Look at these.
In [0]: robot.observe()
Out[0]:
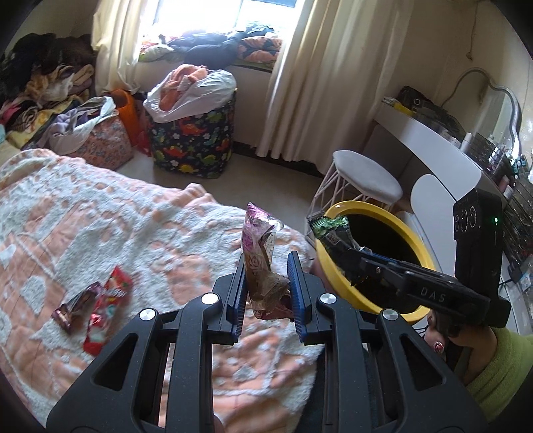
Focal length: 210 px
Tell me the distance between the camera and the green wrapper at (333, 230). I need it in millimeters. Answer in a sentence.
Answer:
The green wrapper at (333, 230) has a depth from the camera of 190 mm.
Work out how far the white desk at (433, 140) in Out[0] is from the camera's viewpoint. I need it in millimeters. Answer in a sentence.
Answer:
The white desk at (433, 140) in Out[0] sits 579 mm from the camera.
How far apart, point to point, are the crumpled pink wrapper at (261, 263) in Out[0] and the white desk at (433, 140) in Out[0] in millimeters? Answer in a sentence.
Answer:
The Euclidean distance from the crumpled pink wrapper at (261, 263) in Out[0] to the white desk at (433, 140) in Out[0] measures 883 mm.
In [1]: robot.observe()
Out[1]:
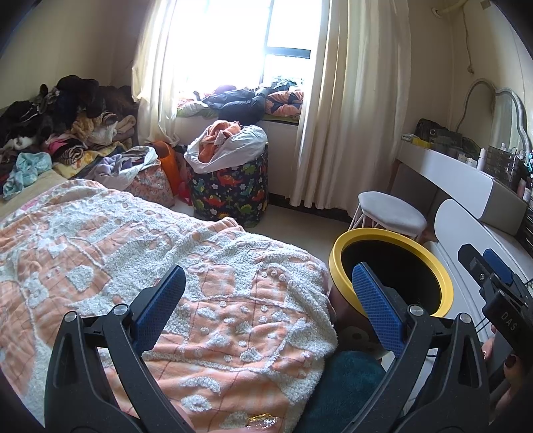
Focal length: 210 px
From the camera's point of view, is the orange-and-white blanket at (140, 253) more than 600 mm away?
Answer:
No.
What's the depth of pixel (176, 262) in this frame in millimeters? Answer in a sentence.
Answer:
The distance between the lens and pixel (176, 262) is 300 mm.
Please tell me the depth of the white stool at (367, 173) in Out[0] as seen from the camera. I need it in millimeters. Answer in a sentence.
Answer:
In camera coordinates, the white stool at (367, 173) in Out[0] has a depth of 759 mm.
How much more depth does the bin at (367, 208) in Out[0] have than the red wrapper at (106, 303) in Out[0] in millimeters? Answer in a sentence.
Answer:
The front-to-back separation from the red wrapper at (106, 303) in Out[0] back to the bin at (367, 208) in Out[0] is 256 mm.
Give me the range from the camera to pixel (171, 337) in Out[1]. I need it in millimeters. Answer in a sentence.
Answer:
Seen from the camera, pixel (171, 337) in Out[1] lies at a depth of 187 mm.
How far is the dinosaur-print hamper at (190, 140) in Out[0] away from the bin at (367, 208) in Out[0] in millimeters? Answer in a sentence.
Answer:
As the crow flies, the dinosaur-print hamper at (190, 140) in Out[0] to the bin at (367, 208) in Out[0] is 898 mm.
